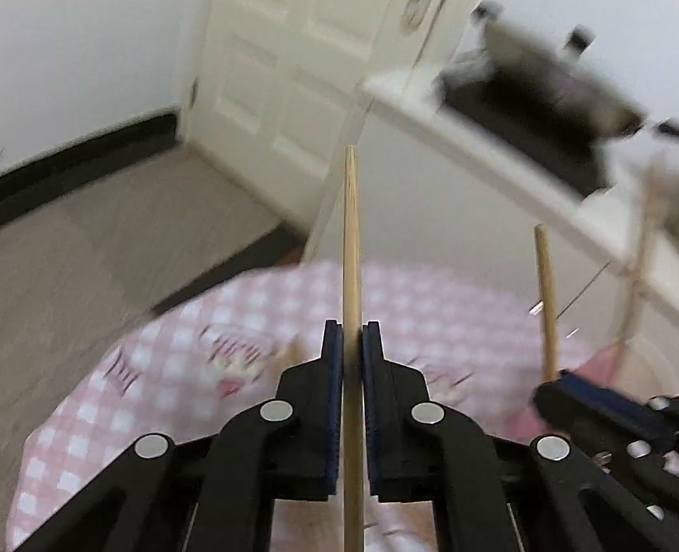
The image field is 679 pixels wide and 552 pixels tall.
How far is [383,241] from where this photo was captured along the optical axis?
609 mm

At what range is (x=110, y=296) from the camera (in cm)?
101.3

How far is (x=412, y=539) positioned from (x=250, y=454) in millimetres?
203

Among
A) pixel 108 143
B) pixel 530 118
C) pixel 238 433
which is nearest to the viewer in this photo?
pixel 238 433

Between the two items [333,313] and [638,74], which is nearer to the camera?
[333,313]

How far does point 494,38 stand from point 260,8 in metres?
0.896

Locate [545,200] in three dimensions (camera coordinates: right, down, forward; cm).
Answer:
(24.8, -8.7, 43.9)

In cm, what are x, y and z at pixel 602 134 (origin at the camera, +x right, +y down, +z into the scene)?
(39.4, -20.2, 48.6)

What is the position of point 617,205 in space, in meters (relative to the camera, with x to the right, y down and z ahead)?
(0.431, -0.099, 0.517)

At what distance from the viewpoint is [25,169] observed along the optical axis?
105.6 centimetres

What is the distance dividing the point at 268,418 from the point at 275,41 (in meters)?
1.278

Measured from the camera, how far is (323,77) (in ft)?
3.534

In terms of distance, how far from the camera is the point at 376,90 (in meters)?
0.496

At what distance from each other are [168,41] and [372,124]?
1193 mm

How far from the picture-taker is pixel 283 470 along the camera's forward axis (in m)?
0.072

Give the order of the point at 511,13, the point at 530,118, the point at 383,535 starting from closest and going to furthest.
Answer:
the point at 383,535 → the point at 530,118 → the point at 511,13

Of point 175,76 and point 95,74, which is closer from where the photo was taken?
point 95,74

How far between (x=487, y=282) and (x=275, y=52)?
1003mm

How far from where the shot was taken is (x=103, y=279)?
3.410ft

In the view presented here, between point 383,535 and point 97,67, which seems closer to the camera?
point 383,535

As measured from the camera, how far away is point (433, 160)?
1.627 ft

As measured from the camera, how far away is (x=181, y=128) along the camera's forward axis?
1.537 m
